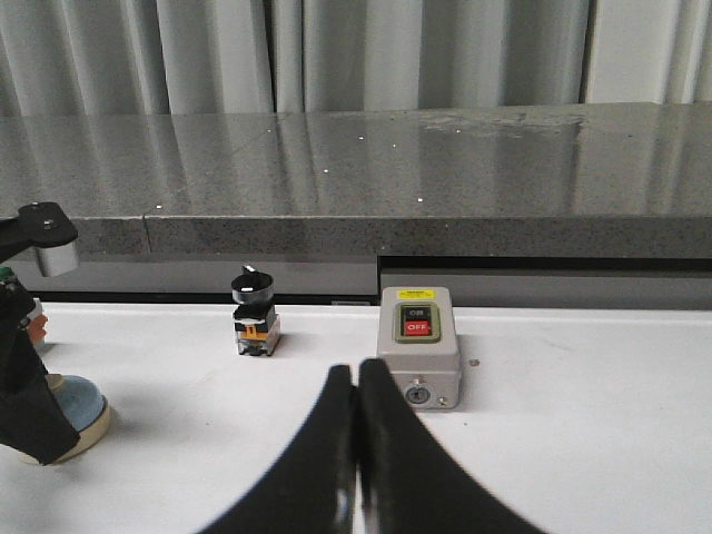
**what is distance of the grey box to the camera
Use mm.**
379 mm

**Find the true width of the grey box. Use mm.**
56 mm

